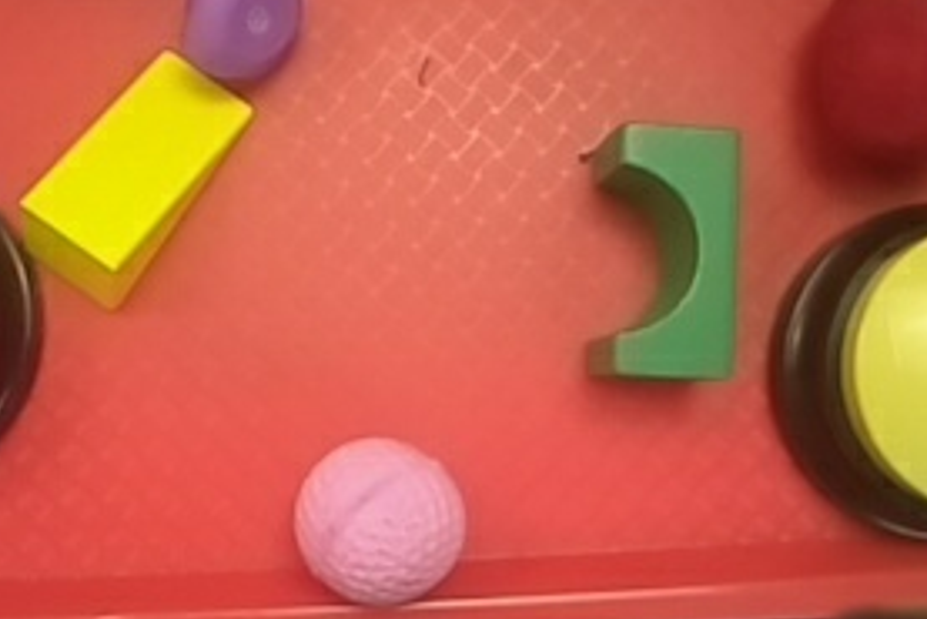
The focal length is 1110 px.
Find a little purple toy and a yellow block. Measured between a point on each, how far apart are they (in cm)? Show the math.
Little purple toy: at (245, 5), depth ≈ 28.0 cm
Yellow block: at (138, 175), depth ≈ 28.7 cm
Gap in the image plane ≈ 5.1 cm
Depth gap = 28.7 - 28.0 = 0.7 cm
Distance = sqrt(gap in the image plane^2 + depth gap^2) = sqrt(5.1^2 + 0.7^2) = 5.1 cm
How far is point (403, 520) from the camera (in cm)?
26.4
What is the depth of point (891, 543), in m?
0.301
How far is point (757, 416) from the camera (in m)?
0.302
